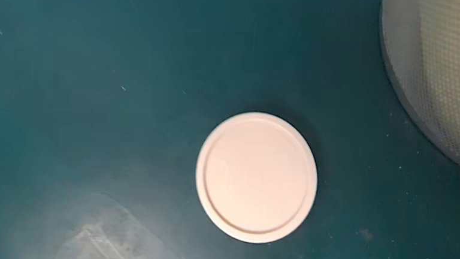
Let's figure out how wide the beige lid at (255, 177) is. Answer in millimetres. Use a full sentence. The true width of the beige lid at (255, 177) is 80 millimetres.
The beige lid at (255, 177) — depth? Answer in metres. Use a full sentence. In camera coordinates, the beige lid at (255, 177) has a depth of 0.271 metres.
